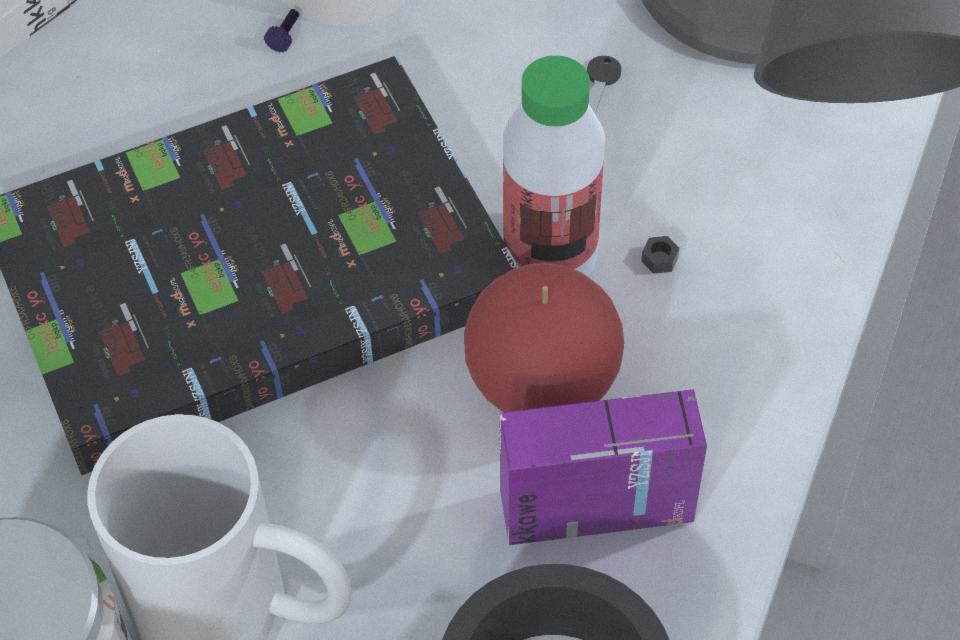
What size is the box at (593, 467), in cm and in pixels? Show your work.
Physical size ≈ 8.8 cm
Edge pixels: (500, 479), (705, 454)
Apparent size = sqrt((705 - 500)^2 + (479 - 454)^2) = 207 px
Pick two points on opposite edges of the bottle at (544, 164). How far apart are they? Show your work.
Physical size ≈ 4.5 cm
Edge pixels: (503, 162), (602, 167)
Apparent size = sqrt((602 - 503)^2 + (167 - 162)^2) = 99 px
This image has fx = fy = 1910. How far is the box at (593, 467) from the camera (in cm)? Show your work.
Distance from the camera = focal length * physical size / apparent size = 1910 * 8.8 / 207 = 81.2 cm
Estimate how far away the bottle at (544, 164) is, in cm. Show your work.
Distance from the camera = focal length * physical size / apparent size = 1910 * 4.5 / 99 = 86.8 cm
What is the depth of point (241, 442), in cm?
76.0
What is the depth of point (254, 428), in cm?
89.1
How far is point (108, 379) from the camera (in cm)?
88.0
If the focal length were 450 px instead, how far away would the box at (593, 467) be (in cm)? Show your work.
Distance from the camera = focal length * physical size / apparent size = 450 * 8.8 / 207 = 19.1 cm
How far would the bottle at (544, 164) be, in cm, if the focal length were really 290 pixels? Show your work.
Distance from the camera = focal length * physical size / apparent size = 290 * 4.5 / 99 = 13.2 cm
